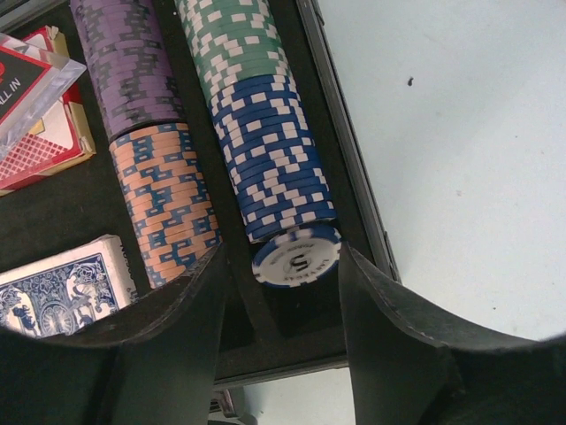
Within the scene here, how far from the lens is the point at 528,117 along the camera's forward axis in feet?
0.602

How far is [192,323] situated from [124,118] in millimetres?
110

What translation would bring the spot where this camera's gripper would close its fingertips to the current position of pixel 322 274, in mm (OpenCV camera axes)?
(18, 11, 21)

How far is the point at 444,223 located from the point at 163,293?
0.500ft

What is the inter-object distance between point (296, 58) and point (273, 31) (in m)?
0.014

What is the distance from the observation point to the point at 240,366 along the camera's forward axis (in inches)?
6.90

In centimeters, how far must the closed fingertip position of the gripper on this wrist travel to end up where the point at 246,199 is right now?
2.7

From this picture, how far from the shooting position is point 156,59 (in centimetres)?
16.9

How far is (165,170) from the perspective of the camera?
16.3cm

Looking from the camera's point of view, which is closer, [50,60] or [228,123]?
[228,123]

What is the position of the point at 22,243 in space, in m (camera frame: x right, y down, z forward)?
(-0.140, 0.016, 0.204)

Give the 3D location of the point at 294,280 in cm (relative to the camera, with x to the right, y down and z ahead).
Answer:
(0.5, 3.0, 17.0)

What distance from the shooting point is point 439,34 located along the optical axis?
192 mm

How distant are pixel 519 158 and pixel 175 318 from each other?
0.594ft

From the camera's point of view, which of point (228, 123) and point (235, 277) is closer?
point (228, 123)

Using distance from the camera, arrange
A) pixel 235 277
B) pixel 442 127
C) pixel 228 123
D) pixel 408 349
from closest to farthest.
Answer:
pixel 408 349 → pixel 228 123 → pixel 235 277 → pixel 442 127

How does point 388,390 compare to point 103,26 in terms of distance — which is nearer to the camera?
point 388,390

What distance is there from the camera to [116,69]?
164 mm

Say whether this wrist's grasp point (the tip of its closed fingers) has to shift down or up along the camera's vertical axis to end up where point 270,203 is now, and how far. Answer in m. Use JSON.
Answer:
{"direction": "up", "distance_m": 0.021}

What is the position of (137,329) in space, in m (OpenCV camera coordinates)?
(-0.028, 0.023, 0.074)

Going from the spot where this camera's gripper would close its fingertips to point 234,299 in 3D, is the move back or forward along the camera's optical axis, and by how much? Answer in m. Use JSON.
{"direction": "forward", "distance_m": 0.027}

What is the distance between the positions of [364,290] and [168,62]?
0.137m

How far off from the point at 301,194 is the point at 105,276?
105 mm

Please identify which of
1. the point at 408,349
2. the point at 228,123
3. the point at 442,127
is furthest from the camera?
the point at 442,127

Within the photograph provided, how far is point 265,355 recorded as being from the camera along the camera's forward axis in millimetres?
172

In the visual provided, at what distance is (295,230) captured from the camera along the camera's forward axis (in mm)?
151

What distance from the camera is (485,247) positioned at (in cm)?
19.2
